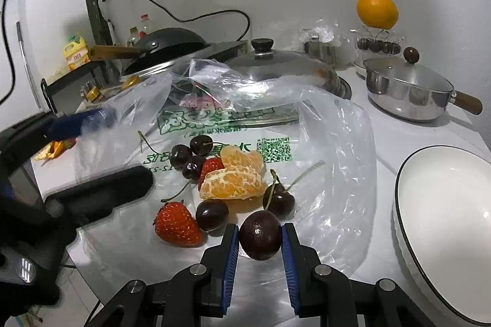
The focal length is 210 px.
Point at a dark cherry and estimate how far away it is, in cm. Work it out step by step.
Pixel: (261, 228)
Edges: (245, 219), (277, 251)
Size in pixels = sqrt((277 - 245)^2 + (251 - 219)^2) = 45 px
True size ≈ 2.5 cm
Distance from the camera = focal length * true size / size in pixels = 210 * 2.5 / 45 = 11.7 cm
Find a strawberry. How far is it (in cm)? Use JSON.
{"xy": [176, 227], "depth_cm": 15.1}
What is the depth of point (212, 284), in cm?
7.3
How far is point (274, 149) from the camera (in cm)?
25.0
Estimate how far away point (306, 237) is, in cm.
14.6
